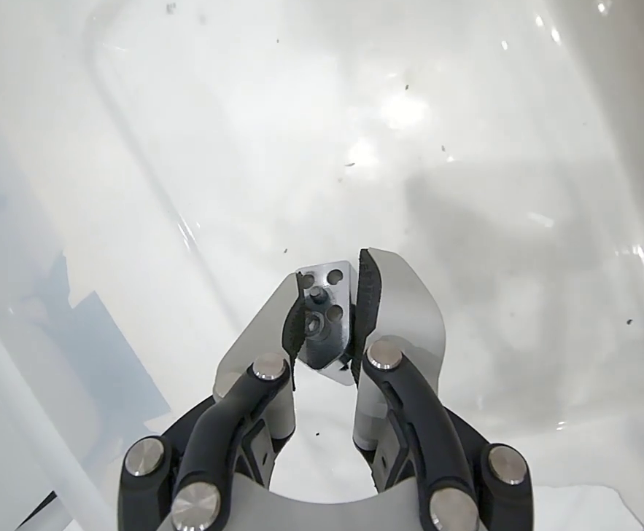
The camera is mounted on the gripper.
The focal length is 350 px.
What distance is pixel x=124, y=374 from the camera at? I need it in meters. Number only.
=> 0.251
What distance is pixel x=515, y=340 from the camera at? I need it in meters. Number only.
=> 0.134
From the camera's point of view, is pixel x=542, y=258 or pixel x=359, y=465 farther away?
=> pixel x=359, y=465
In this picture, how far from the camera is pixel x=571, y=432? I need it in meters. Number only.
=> 0.134
